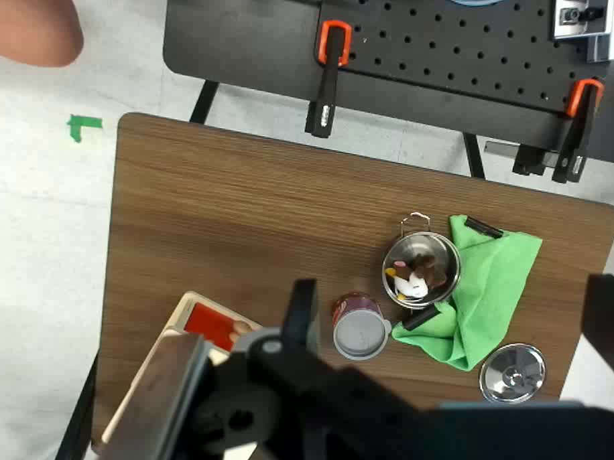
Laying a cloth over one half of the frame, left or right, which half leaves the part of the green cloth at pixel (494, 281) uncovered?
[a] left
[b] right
a
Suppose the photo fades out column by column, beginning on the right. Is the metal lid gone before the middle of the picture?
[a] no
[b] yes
b
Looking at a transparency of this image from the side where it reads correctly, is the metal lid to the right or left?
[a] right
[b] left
a
